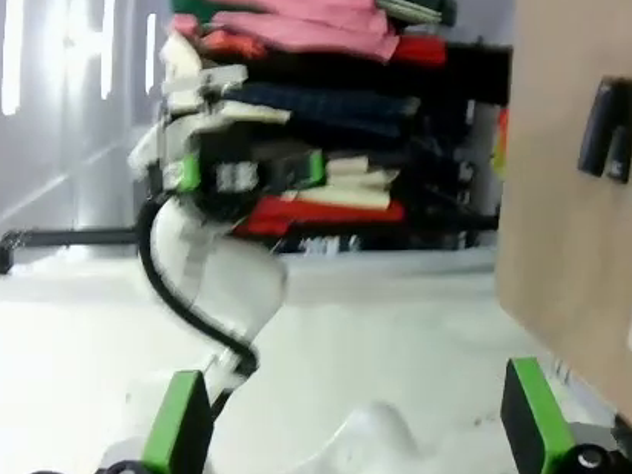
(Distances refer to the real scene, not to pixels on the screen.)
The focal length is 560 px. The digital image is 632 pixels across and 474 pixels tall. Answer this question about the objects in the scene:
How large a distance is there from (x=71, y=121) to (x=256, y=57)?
2.73 m

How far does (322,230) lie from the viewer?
6.728 ft

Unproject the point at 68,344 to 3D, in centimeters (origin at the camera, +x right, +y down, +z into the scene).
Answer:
(-80.2, 35.0, 166.0)

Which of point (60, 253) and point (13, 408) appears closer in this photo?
point (13, 408)

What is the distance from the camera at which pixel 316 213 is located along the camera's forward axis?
6.478ft

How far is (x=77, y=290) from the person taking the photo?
1806 millimetres

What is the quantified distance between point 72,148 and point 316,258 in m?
2.58

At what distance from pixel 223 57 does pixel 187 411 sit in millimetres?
1732

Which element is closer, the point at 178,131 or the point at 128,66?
the point at 178,131

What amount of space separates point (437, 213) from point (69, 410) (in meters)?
1.56

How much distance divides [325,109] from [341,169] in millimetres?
236

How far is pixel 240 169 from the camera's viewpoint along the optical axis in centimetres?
46.6

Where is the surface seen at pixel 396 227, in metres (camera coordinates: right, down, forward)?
(0.293, -0.033, 2.015)

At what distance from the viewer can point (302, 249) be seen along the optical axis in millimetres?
2320

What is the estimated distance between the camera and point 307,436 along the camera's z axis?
189.0 centimetres

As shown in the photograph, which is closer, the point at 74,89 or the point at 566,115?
the point at 566,115

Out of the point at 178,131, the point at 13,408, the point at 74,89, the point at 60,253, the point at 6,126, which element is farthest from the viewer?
the point at 74,89

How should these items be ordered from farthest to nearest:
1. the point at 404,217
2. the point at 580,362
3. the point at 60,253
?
the point at 60,253
the point at 404,217
the point at 580,362

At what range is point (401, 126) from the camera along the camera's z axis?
1.84 m

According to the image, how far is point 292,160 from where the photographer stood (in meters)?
0.46

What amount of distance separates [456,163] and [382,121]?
1388 mm

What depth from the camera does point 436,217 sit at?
217.4 centimetres

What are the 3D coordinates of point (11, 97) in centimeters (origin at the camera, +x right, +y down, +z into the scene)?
(-173.4, -76.6, 276.0)
